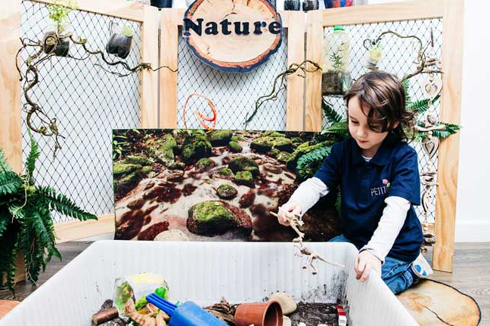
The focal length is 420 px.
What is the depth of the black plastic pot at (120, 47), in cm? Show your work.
Edges: (123, 33), (115, 56)
True span ≈ 12.0 cm
Apparent span = √((123 − 115)² + (56 − 33)²) = 24 px
Distance from the camera = focal length × true span / apparent span = 420 × 12.0 / 24 = 210.0 cm
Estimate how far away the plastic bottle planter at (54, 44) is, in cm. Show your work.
Edges: (42, 44), (69, 44)
True span ≈ 11.8 cm
Apparent span = 69 − 42 = 27 px
Distance from the camera = focal length × true span / apparent span = 420 × 11.8 / 27 = 183.6 cm
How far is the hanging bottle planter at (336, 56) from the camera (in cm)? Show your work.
Edges: (336, 26), (336, 95)
True span ≈ 36.6 cm
Apparent span = 95 − 26 = 69 px
Distance from the camera = focal length × true span / apparent span = 420 × 36.6 / 69 = 222.8 cm
